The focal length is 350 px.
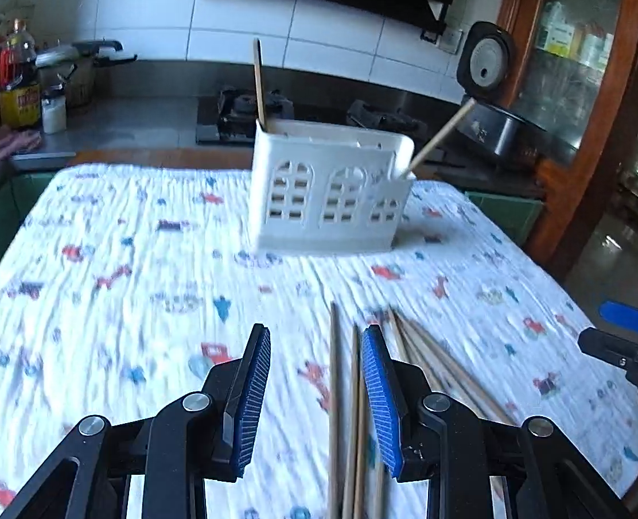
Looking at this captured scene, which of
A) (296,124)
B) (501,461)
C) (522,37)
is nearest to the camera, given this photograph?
(501,461)

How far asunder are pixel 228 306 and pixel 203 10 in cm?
102.0

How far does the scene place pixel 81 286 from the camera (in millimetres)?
302

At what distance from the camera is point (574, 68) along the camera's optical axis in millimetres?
896

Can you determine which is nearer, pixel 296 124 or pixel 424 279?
pixel 296 124

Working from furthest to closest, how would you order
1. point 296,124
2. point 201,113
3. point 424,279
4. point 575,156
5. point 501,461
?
point 575,156
point 201,113
point 424,279
point 296,124
point 501,461

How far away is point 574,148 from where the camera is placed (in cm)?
96.9

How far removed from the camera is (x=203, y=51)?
95.7cm

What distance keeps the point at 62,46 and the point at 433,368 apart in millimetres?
1130

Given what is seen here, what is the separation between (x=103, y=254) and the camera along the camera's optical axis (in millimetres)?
348

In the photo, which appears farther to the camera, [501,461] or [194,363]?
[194,363]

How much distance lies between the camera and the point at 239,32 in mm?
950

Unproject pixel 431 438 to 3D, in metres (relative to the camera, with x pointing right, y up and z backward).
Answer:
(0.026, -0.042, -0.072)

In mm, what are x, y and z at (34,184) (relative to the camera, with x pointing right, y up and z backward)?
(-605, 153, -558)

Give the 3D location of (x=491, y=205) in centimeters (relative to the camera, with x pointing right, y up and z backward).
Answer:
(51.3, 15.6, -95.6)

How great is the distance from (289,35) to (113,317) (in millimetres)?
1074

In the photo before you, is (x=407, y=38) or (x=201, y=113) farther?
(x=407, y=38)

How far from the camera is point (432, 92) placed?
4.166 ft

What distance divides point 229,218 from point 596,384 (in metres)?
0.530

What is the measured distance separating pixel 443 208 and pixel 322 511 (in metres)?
0.553

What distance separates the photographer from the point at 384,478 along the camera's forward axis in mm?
221

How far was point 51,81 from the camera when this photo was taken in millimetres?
615

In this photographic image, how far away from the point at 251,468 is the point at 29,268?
0.318 metres
